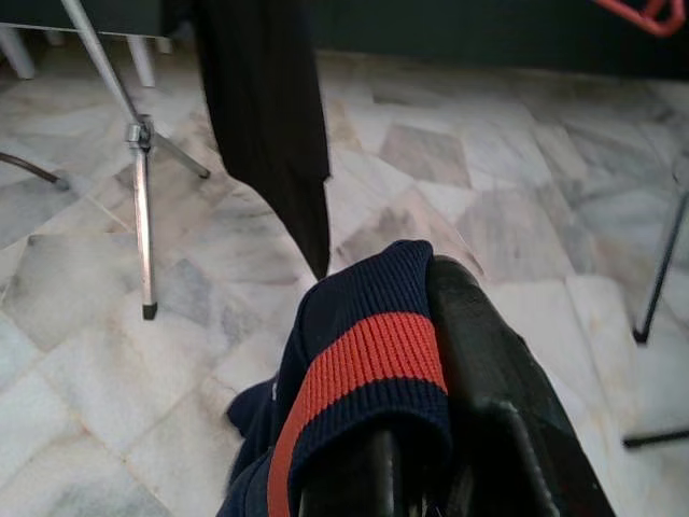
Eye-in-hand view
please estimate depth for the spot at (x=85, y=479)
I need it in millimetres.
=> Approx. 728 mm
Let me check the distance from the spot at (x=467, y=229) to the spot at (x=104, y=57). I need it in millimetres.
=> Approx. 889 mm
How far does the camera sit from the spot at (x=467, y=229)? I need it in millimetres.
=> Approx. 1160 mm
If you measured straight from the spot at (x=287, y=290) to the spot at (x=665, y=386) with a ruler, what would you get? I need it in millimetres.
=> Approx. 834 mm
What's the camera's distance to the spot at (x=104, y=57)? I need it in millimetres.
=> Approx. 704 mm
